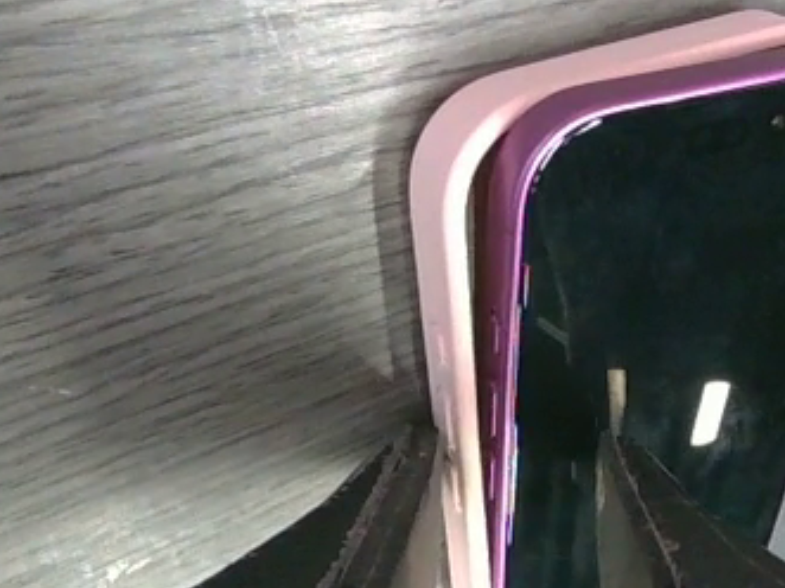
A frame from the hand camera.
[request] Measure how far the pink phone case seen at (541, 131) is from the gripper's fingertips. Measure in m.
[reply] 0.057
